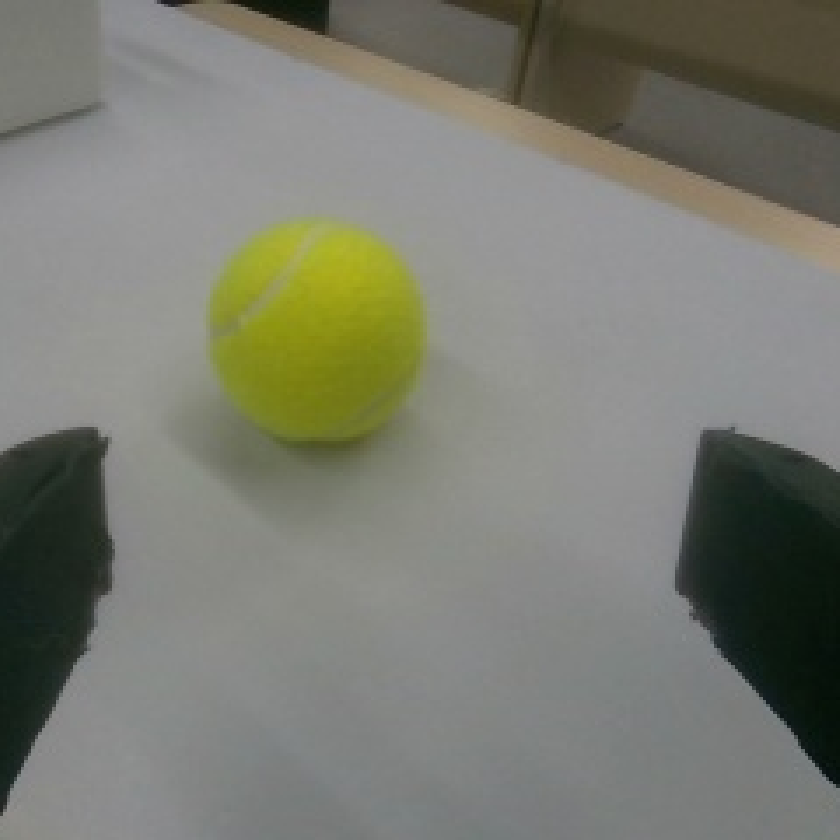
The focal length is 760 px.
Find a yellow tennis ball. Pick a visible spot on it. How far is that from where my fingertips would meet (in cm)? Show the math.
Where the fingertips would meet: pixel (388, 464), depth ≈ 11.2 cm
Yellow tennis ball: pixel (316, 327), depth ≈ 20.4 cm
Ahead = object depth − fingertip depth = 20.4 − 11.2 = 9.2 cm
Right of the fingertips ≈ -1.2 cm
Down from the fingertips ≈ -3.1 cm
Distance = √(ahead² + right² + down²) = √(9.2² + (-1.2)² + (-3.1)²) = 9.8 cm
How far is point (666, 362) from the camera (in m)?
0.289
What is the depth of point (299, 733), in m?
0.180
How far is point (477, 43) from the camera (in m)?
2.515
